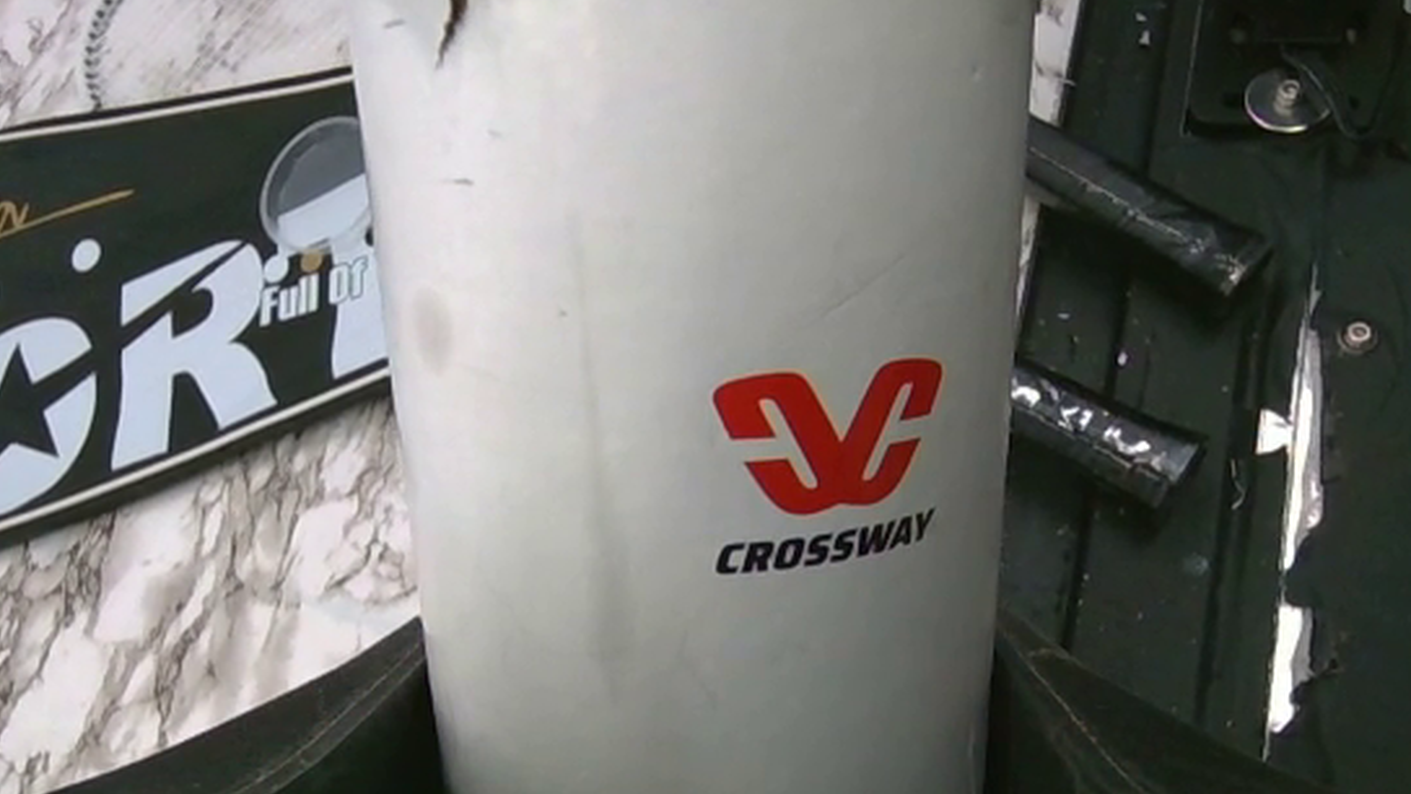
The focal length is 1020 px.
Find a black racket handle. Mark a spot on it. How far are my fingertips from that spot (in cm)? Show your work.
Where the fingertips would meet: at (728, 613), depth ≈ 14.9 cm
Black racket handle: at (1132, 452), depth ≈ 31.9 cm
Forward = object depth - fingertip depth = 31.9 - 14.9 = 17.0 cm
Right of the fingertips ≈ 12.0 cm
Down from the fingertips ≈ -2.9 cm
Straight-line distance = √(forward² + right² + down²) = √(17.0² + 12.0² + (-2.9)²) = 21.0 cm
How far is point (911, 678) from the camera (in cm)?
9.4
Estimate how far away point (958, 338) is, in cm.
8.7
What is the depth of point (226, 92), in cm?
48.8
